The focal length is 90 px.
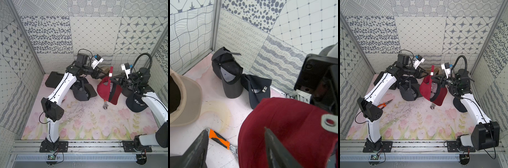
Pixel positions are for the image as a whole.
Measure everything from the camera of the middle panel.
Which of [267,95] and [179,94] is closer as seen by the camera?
[179,94]

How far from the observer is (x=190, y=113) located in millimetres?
351

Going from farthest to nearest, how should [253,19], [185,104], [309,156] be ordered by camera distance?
1. [253,19]
2. [185,104]
3. [309,156]

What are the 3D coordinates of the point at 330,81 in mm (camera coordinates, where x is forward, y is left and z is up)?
(133, -89, 3)

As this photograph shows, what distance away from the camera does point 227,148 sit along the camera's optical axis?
1.192 ft

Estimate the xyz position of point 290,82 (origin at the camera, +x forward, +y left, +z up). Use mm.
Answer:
(730, -249, 13)

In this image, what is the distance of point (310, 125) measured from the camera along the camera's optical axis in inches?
4.01

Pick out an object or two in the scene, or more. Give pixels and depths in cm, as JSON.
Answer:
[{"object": "silver buckle", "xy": [335, 123], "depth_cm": 9.5}, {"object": "orange-handled wrench", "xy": [220, 138], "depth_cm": 36.7}]

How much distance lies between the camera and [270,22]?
0.523 metres

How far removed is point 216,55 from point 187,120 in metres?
0.298

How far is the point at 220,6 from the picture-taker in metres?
0.519

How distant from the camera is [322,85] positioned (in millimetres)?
149

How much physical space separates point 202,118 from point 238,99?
0.208 meters

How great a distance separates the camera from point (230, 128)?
0.418m

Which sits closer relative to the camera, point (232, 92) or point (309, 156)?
point (309, 156)

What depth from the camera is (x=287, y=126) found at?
4.31 inches

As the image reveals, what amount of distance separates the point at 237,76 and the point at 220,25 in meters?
0.348

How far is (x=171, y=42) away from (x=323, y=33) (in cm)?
68.8
